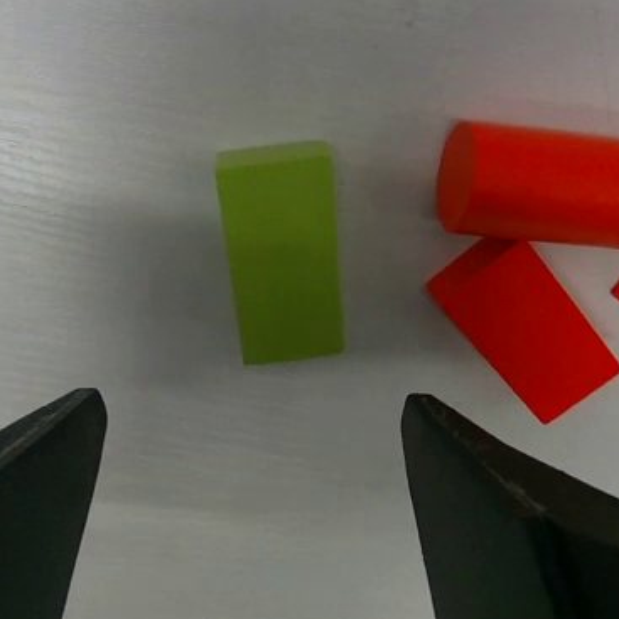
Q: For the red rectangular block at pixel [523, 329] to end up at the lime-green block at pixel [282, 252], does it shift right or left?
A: left
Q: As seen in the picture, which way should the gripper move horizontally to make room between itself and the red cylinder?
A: left
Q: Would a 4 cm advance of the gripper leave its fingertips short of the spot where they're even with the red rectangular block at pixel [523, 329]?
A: no
